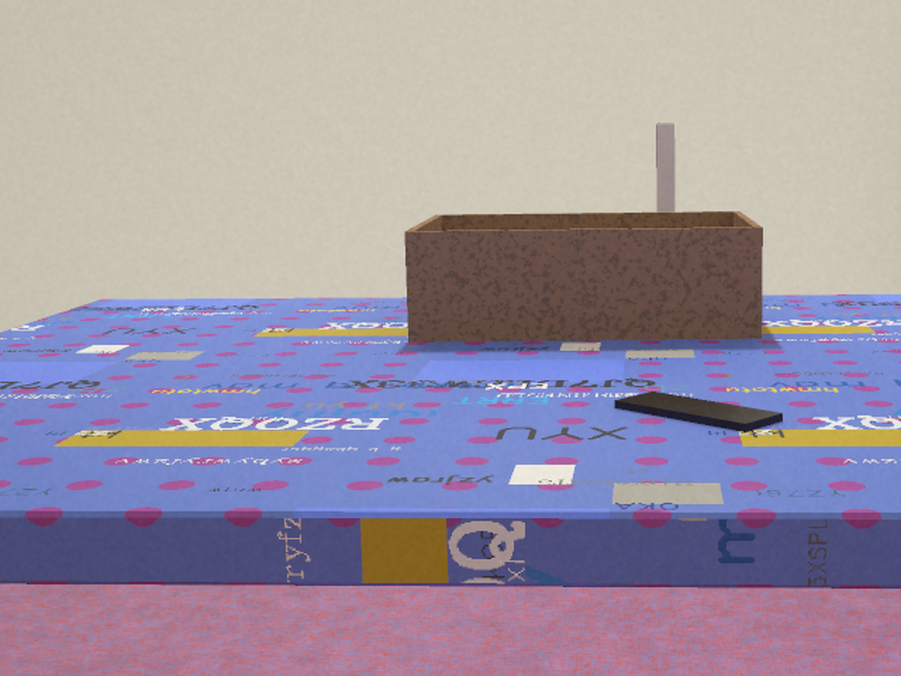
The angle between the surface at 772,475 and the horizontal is 0 deg.
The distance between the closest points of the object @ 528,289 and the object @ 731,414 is 19.4cm.
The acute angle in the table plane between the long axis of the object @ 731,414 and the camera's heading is 41 deg.
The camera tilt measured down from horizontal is 9 deg.
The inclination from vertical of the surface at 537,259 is 0 deg.
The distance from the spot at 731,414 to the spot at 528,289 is 27.9cm.
